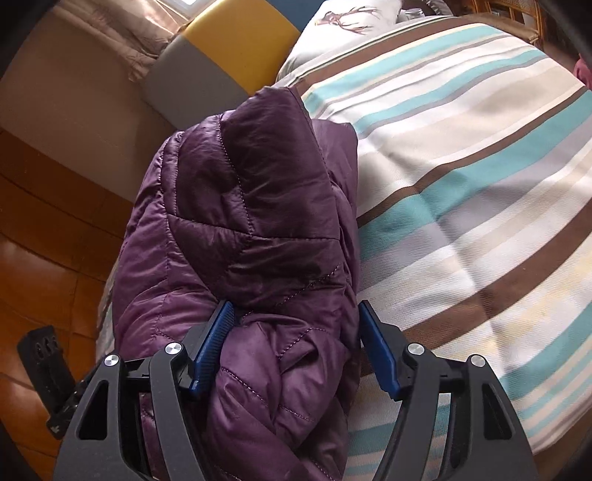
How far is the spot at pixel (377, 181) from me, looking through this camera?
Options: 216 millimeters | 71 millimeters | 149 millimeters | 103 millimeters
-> 149 millimeters
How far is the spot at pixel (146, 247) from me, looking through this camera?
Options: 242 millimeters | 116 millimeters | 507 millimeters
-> 116 millimeters
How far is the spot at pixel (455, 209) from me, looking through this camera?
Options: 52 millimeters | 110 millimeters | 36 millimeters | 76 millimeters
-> 110 millimeters
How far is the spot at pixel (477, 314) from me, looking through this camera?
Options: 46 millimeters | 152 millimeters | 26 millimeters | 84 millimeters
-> 84 millimeters
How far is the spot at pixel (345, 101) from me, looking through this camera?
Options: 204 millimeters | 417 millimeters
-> 204 millimeters
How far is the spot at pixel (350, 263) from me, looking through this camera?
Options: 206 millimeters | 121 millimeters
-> 121 millimeters
